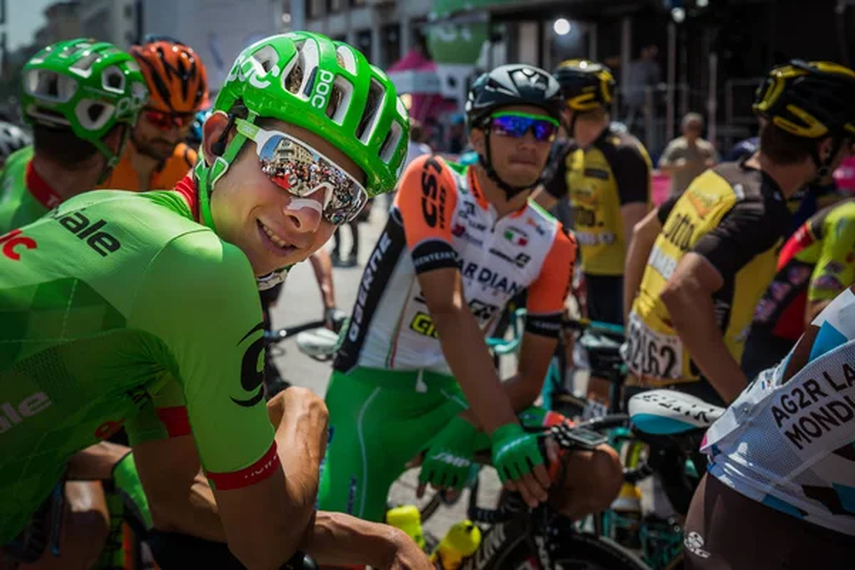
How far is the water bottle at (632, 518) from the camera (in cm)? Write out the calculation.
Edge pixels: (630, 482), (623, 543)
Actual span ≈ 29.3 cm
Span in pixels = √((630 − 623)² + (543 − 482)²) = 61 px
Focal length ≈ 890 px
Distance = focal length × actual span ÷ span in pixels = 890 × 29.3 ÷ 61 = 427.5 cm
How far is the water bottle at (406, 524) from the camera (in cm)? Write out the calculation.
Edge pixels: (386, 512), (425, 540)
Actual span ≈ 19.2 cm
Span in pixels = √((425 − 386)² + (540 − 512)²) = 48 px
Distance = focal length × actual span ÷ span in pixels = 890 × 19.2 ÷ 48 = 356.0 cm
